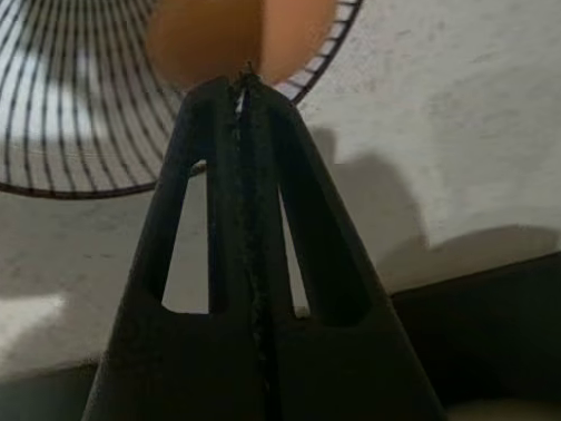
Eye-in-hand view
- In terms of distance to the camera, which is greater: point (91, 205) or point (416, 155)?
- Point (416, 155)
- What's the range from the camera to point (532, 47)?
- 30.3 cm
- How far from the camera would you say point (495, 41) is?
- 29.3 cm
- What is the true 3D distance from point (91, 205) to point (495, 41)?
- 17.4 cm
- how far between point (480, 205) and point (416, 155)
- 4.2 cm
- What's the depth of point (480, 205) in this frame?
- 31.3 cm
